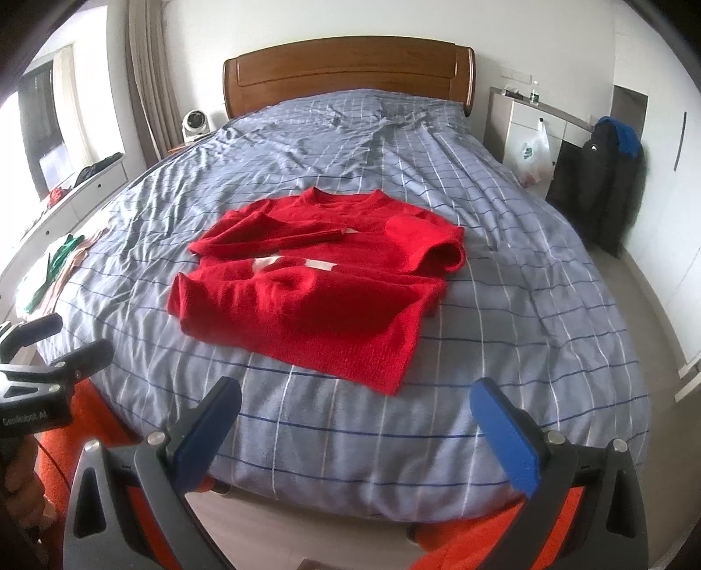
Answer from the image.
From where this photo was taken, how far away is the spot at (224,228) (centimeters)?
Somewhere near 41.5 centimetres.
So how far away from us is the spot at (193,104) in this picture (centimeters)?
The spot at (193,104) sits about 157.4 centimetres away.
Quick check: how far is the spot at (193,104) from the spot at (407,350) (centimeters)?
262.3 centimetres or so.
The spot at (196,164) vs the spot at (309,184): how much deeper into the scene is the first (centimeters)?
Roughly 24.9 centimetres farther from the camera.
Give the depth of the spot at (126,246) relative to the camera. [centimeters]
It's about 42.4 centimetres away.
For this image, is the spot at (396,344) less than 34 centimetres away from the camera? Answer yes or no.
Yes.
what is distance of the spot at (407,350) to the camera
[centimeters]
About 26.1 centimetres from the camera.
